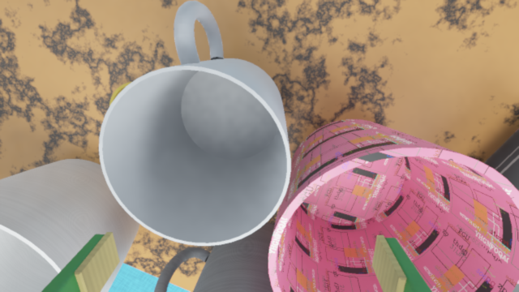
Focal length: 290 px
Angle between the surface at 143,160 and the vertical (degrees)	1
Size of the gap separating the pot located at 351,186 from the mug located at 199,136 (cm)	0.5
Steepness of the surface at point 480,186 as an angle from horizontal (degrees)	83
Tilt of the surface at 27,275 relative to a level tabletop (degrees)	82
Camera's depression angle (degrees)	70
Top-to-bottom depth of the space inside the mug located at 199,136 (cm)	11.9
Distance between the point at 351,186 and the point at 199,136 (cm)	15.2
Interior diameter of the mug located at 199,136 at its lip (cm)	9.5
